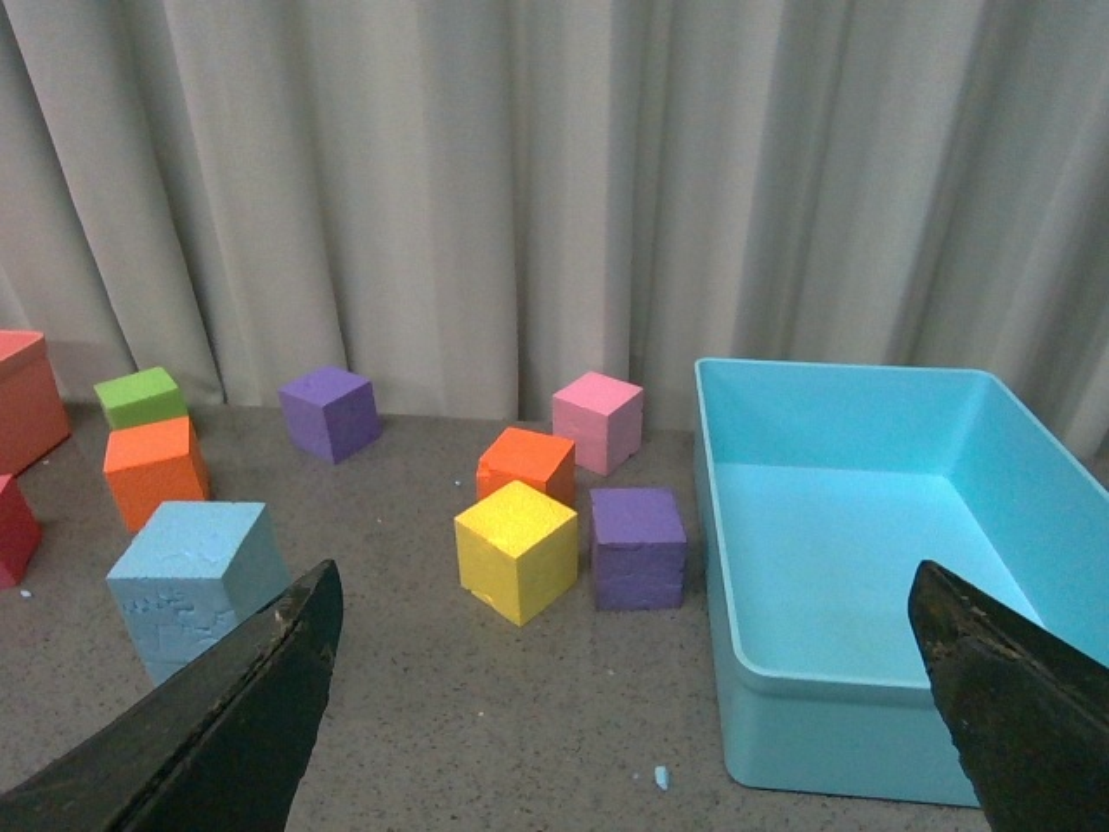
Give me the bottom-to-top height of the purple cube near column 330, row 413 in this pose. 6.4 cm
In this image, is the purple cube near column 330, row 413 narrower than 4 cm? no
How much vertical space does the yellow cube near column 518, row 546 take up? 6.3 cm
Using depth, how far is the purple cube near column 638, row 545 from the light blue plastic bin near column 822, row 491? 23.0 cm
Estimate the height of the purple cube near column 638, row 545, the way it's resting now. 6.3 cm
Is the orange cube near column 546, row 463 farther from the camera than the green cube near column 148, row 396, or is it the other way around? the green cube
